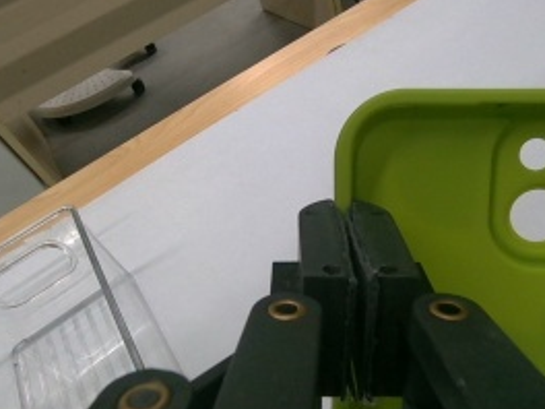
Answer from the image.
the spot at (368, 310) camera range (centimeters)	7.4
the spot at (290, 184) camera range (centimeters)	34.6
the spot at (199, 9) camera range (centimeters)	145.4
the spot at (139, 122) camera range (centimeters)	175.9
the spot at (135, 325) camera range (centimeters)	29.5
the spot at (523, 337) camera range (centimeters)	10.1
